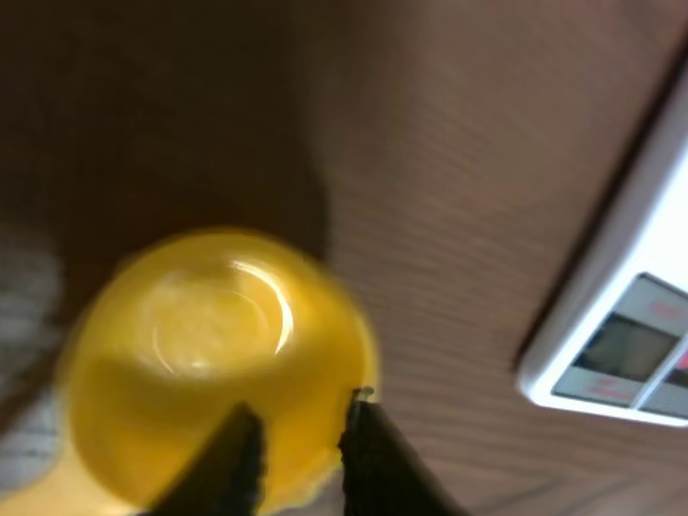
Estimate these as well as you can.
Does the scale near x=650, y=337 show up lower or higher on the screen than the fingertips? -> higher
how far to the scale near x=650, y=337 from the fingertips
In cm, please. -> ~16.6cm
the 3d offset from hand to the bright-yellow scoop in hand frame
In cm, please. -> left by 2.0cm / up by 0.8cm / forward by 2.6cm
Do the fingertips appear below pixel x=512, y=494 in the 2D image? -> no
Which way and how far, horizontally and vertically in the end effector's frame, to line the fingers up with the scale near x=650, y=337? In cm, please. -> right by 13.8cm / down by 3.7cm
